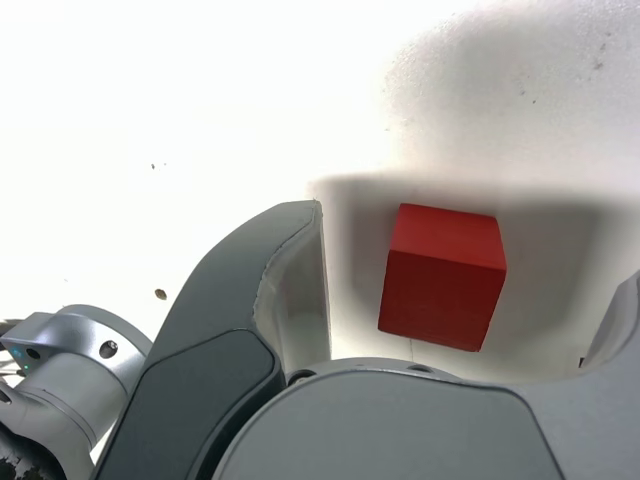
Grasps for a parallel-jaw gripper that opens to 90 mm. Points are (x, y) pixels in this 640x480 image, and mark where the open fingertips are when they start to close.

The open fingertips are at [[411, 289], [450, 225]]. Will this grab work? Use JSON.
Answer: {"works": false, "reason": "too_narrow"}

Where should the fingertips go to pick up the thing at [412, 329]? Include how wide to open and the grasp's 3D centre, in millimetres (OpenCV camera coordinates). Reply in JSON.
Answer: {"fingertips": [[366, 248], [516, 274]], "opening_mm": 61, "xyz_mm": [51, 9, 163]}

